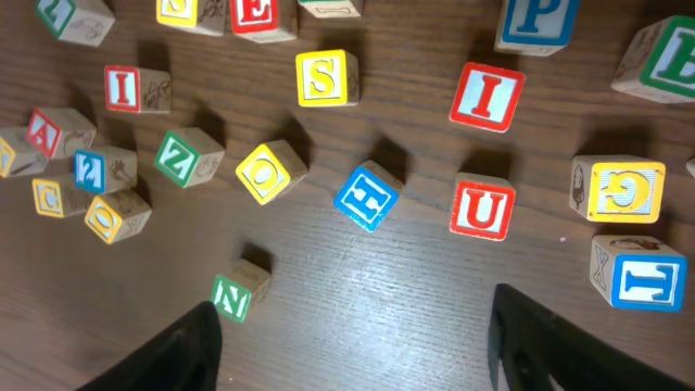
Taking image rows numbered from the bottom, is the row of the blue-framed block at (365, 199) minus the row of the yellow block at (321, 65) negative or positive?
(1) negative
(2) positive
1
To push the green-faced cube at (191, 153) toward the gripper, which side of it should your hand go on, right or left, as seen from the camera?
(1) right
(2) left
2
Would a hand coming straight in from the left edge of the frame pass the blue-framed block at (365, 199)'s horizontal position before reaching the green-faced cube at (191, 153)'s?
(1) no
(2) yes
1
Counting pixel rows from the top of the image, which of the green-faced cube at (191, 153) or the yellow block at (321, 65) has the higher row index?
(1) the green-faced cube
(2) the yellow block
1
